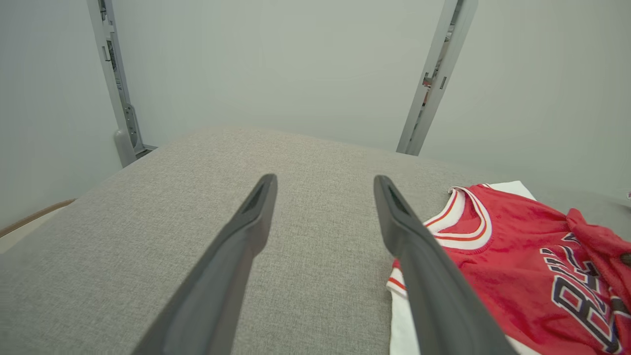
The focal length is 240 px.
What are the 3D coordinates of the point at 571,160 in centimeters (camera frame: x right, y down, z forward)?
(82.6, -2.9, 73.9)

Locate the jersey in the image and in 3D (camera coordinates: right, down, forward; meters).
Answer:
(517, 266), at (0.208, 0.100, 0.239)

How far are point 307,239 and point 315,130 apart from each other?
23.35 inches

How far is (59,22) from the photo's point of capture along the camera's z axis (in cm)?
45.6

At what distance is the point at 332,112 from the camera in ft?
2.54

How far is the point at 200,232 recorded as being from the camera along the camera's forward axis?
250 mm

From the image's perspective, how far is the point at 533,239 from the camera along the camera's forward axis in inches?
10.62

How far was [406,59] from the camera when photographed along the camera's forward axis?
0.67 meters

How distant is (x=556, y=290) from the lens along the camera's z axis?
0.661 feet

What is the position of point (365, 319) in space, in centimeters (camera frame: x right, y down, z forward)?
(4.2, 12.6, 20.0)

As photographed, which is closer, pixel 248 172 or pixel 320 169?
pixel 248 172

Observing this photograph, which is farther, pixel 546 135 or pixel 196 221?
pixel 546 135

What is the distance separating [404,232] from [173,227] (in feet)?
0.84

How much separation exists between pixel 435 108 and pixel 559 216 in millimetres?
496

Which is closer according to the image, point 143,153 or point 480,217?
point 480,217

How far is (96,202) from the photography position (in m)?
0.28

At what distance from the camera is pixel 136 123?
898 mm

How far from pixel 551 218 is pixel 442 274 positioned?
370mm
